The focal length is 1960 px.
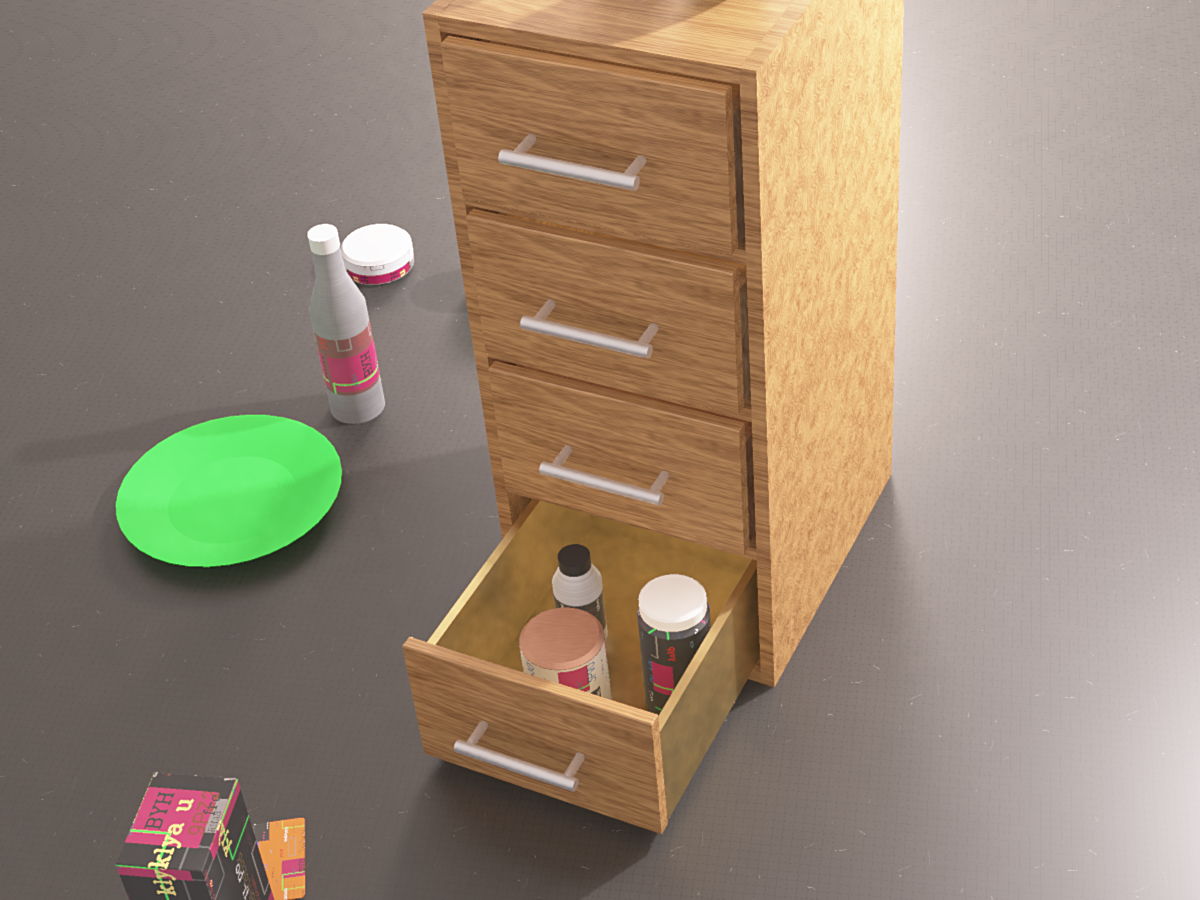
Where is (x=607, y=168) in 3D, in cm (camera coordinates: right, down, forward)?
(0.6, -21.3, 148.0)

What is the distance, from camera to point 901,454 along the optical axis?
2025mm

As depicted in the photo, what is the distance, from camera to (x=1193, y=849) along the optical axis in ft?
5.329

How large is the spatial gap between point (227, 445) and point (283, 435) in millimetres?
62

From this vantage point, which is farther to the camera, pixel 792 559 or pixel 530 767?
pixel 792 559

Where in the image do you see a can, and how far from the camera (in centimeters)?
(377,254), 231.4 centimeters

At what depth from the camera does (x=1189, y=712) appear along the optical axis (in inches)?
68.32

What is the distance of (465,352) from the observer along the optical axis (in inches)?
87.19

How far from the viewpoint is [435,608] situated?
190.8 centimetres

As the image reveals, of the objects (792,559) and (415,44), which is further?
(415,44)

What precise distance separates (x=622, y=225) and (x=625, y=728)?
0.407 metres

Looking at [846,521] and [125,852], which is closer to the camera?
[125,852]

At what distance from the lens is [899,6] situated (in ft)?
5.409

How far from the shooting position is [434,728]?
1.716 m

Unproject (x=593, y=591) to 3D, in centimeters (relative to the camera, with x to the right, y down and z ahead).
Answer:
(-0.6, 12.9, 178.3)

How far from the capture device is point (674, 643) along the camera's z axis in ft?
5.496

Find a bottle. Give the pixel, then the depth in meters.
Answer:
(343,334), 2.055 meters

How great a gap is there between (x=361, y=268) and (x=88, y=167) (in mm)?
505

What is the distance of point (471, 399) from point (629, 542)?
0.312 m
